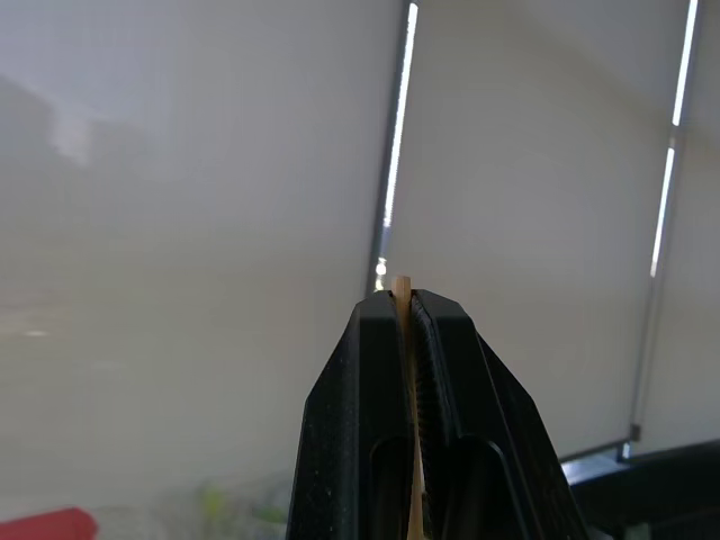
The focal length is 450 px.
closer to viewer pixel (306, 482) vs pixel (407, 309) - Pixel (306, 482).
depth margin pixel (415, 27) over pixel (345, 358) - 26.9 inches.
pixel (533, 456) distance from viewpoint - 2.4 inches.
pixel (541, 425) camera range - 2.6 inches.
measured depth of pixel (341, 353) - 3.0 inches.
